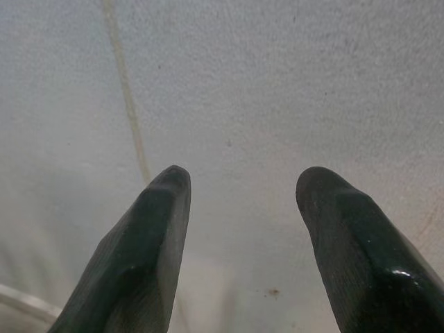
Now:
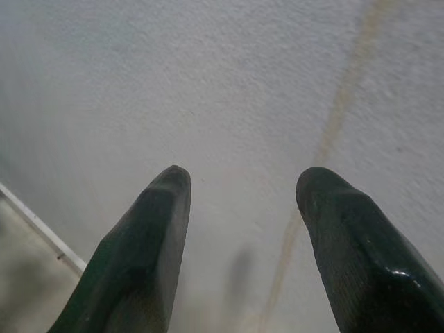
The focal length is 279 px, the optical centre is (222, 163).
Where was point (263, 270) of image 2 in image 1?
hidden
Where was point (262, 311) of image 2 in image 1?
hidden
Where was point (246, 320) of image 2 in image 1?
hidden
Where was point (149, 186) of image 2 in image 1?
on the gripper
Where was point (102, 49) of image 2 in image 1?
out of view
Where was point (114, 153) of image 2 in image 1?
out of view
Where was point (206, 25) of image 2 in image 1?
out of view
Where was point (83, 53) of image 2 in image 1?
out of view
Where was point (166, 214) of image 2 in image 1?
on the gripper
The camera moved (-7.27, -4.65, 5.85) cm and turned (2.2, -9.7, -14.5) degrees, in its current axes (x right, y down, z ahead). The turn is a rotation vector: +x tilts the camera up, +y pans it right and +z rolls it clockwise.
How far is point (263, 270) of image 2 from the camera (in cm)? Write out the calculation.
Match in image 1: hidden, so can't triangulate
Estimated depth ≈ 19.9 cm
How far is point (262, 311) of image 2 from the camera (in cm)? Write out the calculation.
Match in image 1: hidden, so can't triangulate
Estimated depth ≈ 22.7 cm
